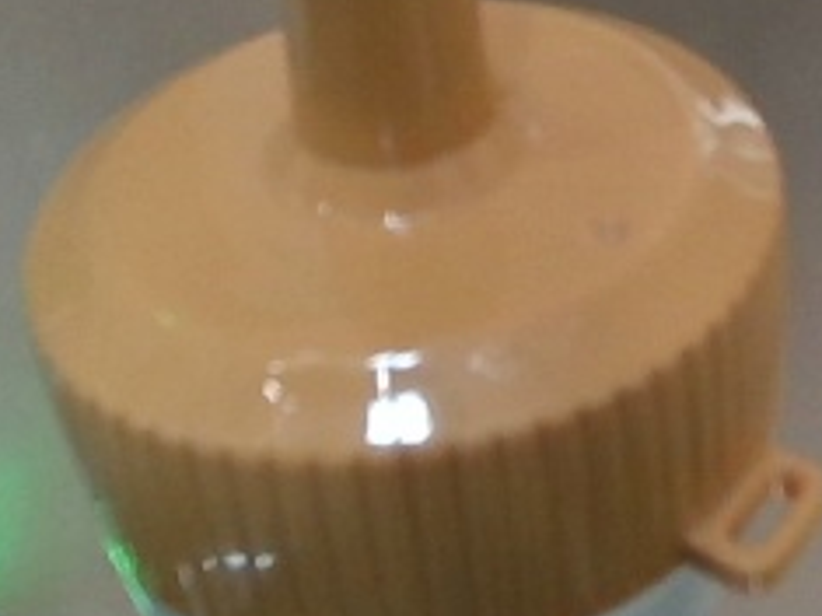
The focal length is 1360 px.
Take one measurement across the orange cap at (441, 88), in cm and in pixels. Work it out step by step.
Real span ~ 4.2 cm
Edges: (60, 183), (655, 36)
Span in the image = sqrt((655 - 60)**2 + (183 - 36)**2) = 613 px
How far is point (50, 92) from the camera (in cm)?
34.4
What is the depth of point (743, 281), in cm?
8.0
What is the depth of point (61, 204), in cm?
8.6
